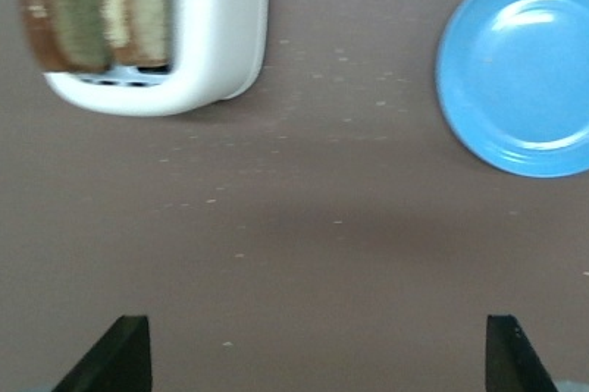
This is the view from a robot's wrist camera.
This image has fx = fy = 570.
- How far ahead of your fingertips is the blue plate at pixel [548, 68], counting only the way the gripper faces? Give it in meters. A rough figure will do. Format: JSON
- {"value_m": 0.38}
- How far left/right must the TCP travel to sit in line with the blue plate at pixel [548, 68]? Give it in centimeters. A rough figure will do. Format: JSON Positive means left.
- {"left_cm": -19}
